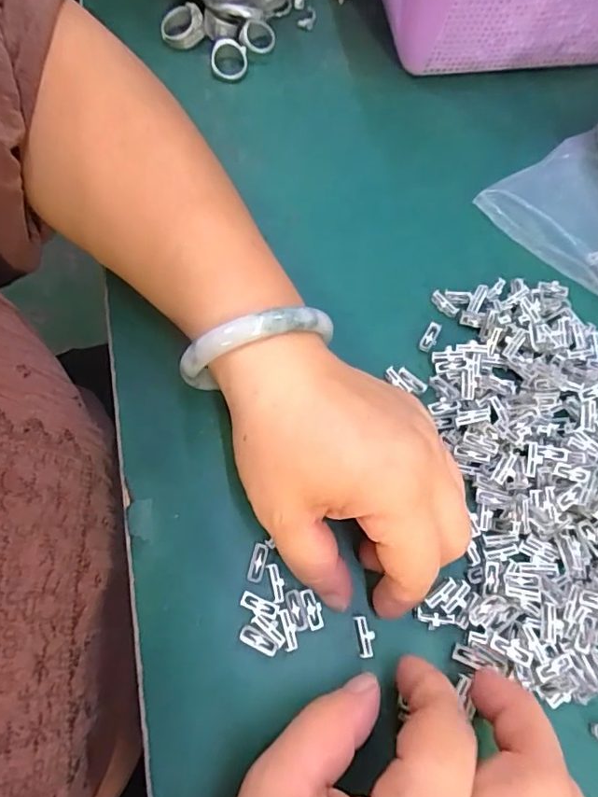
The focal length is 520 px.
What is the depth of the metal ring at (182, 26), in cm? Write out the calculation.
Edges: (187, 1), (187, 50)
Actual size ≈ 3.2 cm
Size in the image = 50 − 1 = 49 px
Depth = focal length × actual size / size in the image = 520 × 3.2 / 49 = 34.0 cm
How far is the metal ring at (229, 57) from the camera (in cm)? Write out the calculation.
Edges: (228, 37), (228, 83)
Actual size ≈ 2.9 cm
Size in the image = 83 − 37 = 46 px
Depth = focal length × actual size / size in the image = 520 × 2.9 / 46 = 32.8 cm
